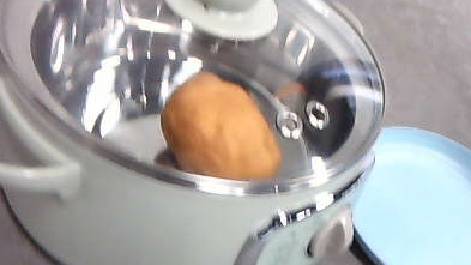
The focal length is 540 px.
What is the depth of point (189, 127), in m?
0.362
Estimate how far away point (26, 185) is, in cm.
26.3
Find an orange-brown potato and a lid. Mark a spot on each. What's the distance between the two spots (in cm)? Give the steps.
Orange-brown potato: at (217, 133), depth ≈ 35.6 cm
Lid: at (113, 13), depth ≈ 38.0 cm
Gap across the image ≈ 11.4 cm
Depth gap = 38.0 - 35.6 = 2.4 cm
Total distance = √(gap across the image² + depth gap²) = √(11.4² + 2.4²) = 11.6 cm
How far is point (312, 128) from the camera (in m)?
0.422
